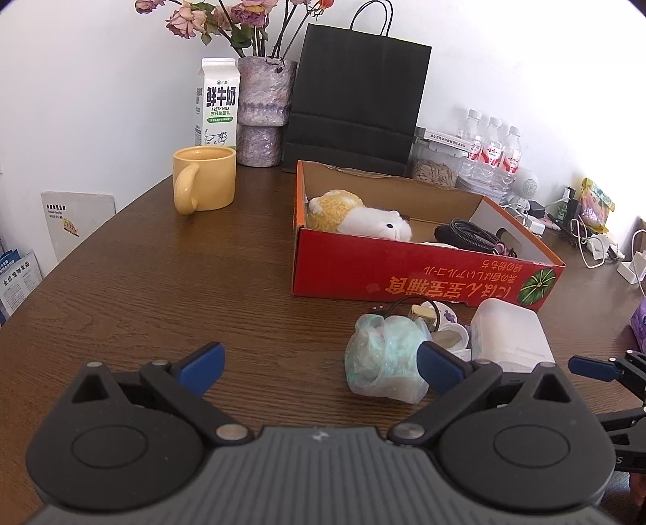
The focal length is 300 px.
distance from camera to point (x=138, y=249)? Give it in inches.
Approximately 11.9 inches.

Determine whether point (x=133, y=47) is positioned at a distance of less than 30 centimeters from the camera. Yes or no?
No.

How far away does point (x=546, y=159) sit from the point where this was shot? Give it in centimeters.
It's 63.1 centimeters away.

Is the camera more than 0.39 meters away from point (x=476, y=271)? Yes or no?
No.

